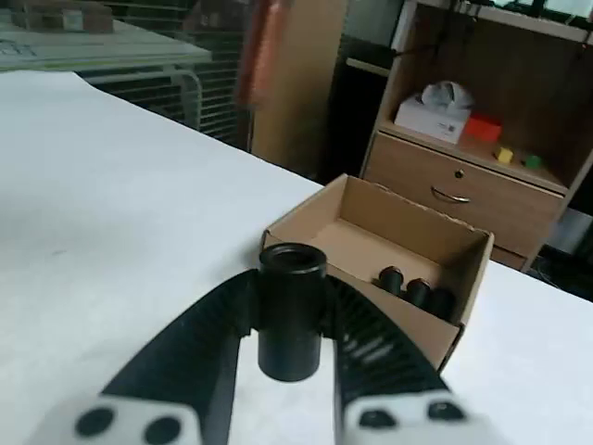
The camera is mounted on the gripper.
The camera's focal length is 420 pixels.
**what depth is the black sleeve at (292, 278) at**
121 mm

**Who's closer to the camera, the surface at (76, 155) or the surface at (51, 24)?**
the surface at (76, 155)

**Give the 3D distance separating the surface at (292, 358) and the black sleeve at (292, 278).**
28 mm

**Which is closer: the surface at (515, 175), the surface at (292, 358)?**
the surface at (292, 358)

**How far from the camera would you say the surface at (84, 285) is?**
291 mm

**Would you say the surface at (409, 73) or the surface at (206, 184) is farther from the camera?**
the surface at (409, 73)

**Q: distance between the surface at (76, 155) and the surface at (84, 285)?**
212 mm

